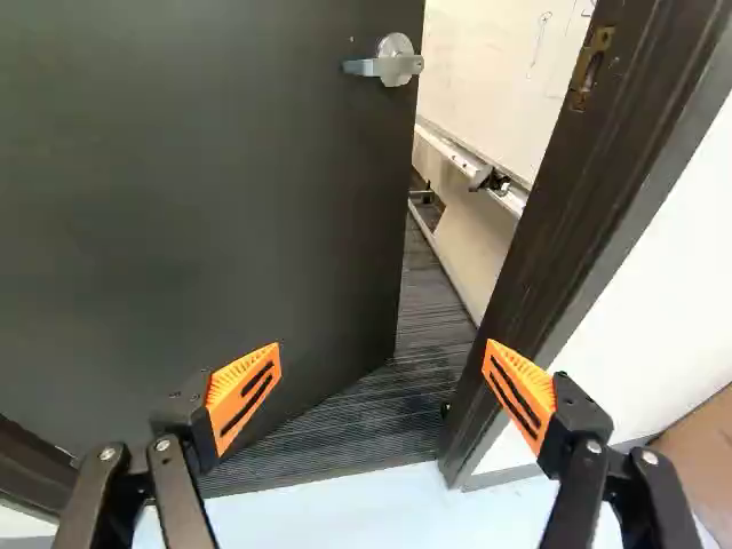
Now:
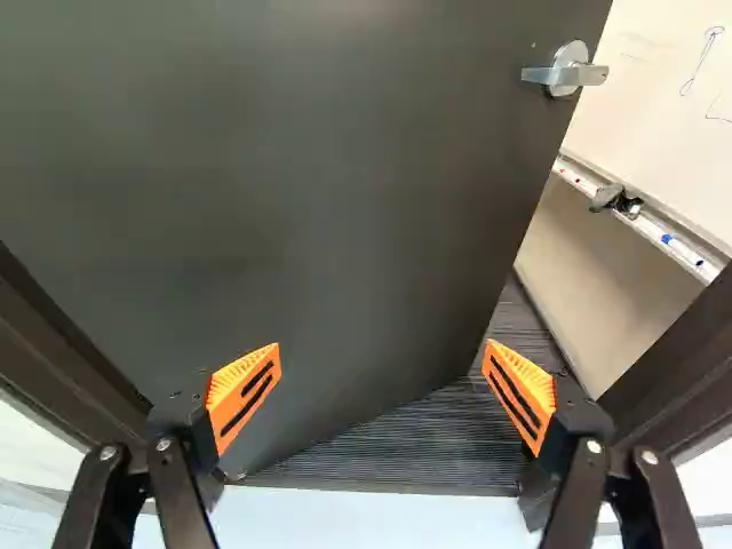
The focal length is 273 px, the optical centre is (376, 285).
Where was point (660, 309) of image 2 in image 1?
hidden
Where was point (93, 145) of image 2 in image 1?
out of view
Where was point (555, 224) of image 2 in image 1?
[459, 206]
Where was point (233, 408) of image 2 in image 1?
on the gripper
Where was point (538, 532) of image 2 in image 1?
[455, 490]
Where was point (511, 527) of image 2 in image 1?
[432, 489]
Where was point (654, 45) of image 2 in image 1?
[507, 32]
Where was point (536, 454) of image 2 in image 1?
on the gripper
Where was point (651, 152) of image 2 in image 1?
[512, 134]
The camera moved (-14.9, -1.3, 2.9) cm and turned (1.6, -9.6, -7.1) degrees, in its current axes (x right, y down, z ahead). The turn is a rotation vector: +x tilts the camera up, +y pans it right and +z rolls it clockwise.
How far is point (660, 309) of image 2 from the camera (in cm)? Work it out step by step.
Same point in image 1: hidden, so can't triangulate
Depth ~ 77.8 cm
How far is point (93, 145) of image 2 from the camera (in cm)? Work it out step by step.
Same point in image 1: out of view, so can't triangulate
Depth ~ 28.7 cm
